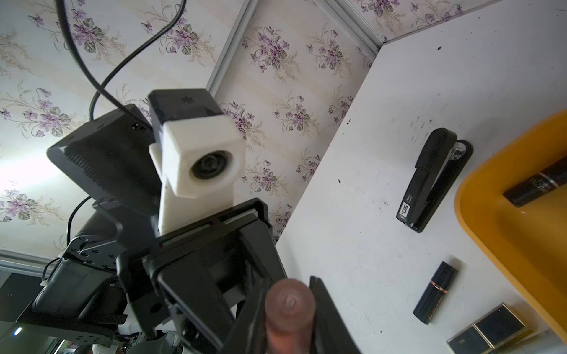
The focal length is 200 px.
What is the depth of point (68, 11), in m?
0.45
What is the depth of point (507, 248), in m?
0.22
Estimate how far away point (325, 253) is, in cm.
47.6
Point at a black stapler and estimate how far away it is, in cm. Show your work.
Location: (446, 154)
Endpoints: (416, 170), (448, 190)
Size in the image = sqrt((448 - 416)**2 + (190 - 170)**2) = 38 px
Physical size ~ 5.7 cm
Distance from the camera = focal length * physical size / size in the image = 200 * 5.7 / 38 = 30.0 cm
